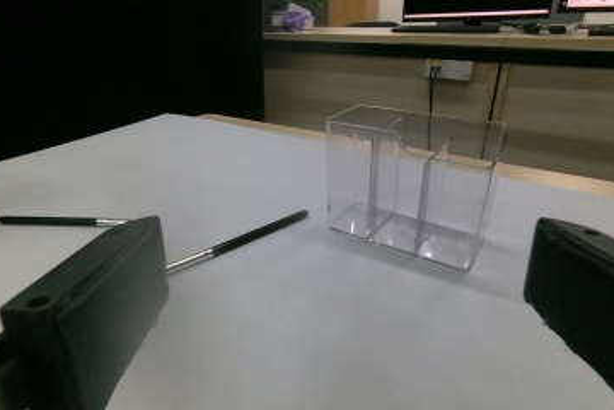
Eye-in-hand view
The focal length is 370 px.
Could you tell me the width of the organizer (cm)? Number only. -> 12.9
